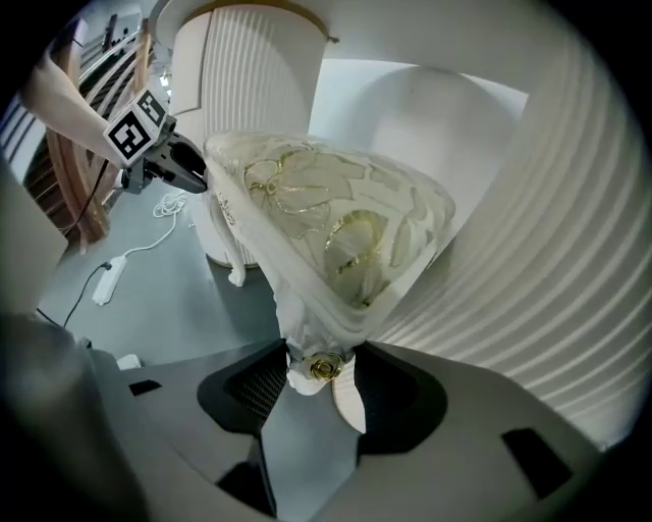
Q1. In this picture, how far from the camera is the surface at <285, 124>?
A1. 34.2 cm

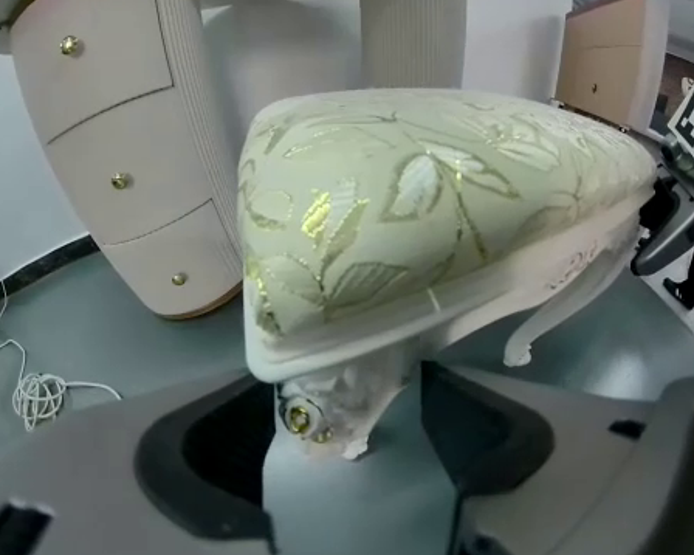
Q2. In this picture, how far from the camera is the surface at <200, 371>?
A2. 45.3 cm

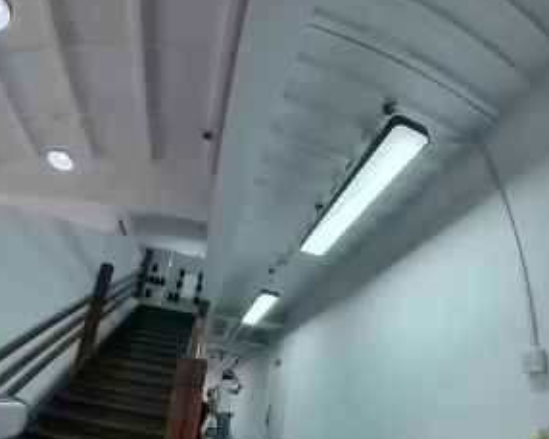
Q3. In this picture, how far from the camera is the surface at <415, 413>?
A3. 137.5 cm

